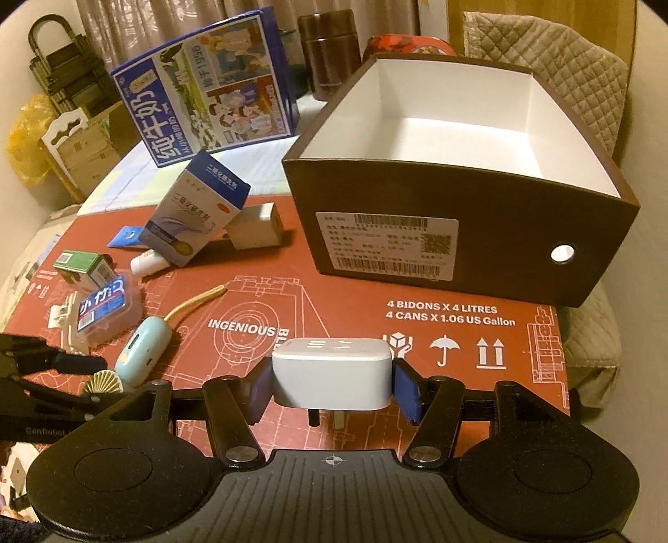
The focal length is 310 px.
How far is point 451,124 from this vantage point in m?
0.422

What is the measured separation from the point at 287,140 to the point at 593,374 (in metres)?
0.783

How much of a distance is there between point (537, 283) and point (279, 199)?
0.293 m

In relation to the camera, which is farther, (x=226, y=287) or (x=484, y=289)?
(x=226, y=287)

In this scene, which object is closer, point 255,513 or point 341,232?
point 255,513

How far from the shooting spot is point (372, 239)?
0.741ft

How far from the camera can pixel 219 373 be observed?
0.777 feet

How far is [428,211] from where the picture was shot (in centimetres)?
19.1

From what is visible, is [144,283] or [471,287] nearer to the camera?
[471,287]

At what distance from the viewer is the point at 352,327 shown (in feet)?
0.802

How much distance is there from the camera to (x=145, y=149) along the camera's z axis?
0.591 meters

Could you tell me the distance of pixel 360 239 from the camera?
229 mm

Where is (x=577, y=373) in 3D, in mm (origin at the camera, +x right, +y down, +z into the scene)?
(533, 184, 509)

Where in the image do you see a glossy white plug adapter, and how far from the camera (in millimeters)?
(333, 374), 120 millimeters

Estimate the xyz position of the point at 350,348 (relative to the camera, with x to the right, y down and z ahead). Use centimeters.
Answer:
(0.7, 2.4, 12.7)

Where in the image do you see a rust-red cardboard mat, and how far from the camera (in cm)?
[418,293], 25.3 cm

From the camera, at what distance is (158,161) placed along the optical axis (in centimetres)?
48.9

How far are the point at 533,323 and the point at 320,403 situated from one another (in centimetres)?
19.2

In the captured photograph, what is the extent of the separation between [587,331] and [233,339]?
2.199 ft

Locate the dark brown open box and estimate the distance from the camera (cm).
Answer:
(480,234), 19.1 cm
